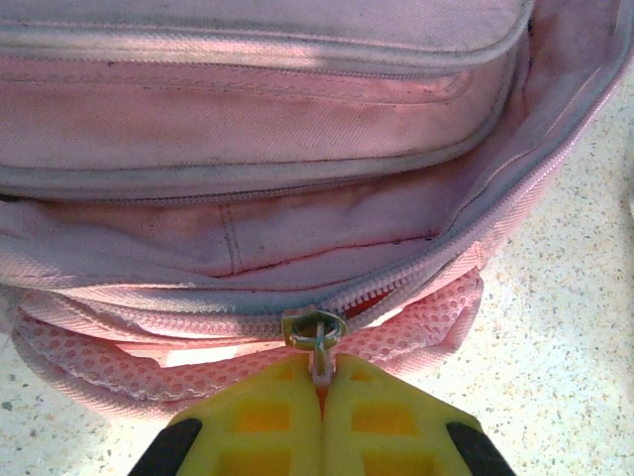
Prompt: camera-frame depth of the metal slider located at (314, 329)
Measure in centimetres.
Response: 8.8

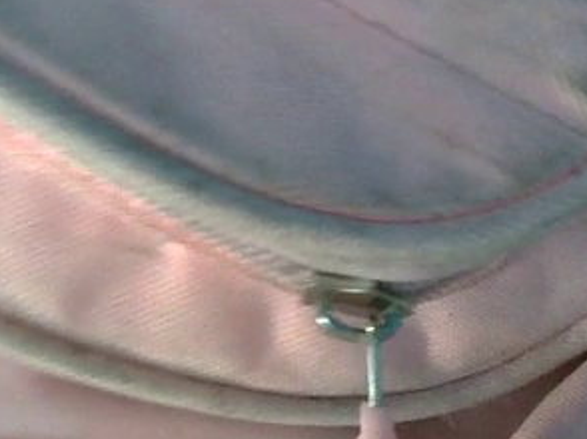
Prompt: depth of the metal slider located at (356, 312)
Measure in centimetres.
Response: 12.5

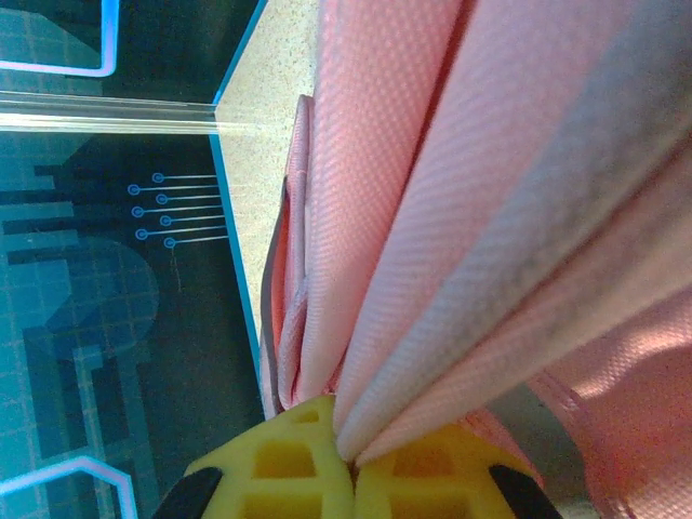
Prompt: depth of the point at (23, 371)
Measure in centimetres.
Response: 56.2

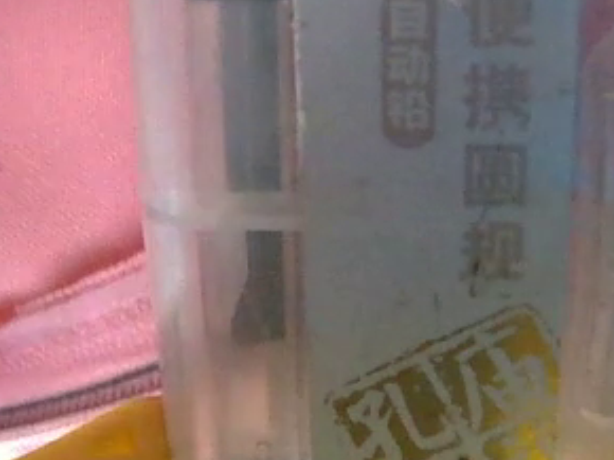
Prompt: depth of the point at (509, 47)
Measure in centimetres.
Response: 6.3

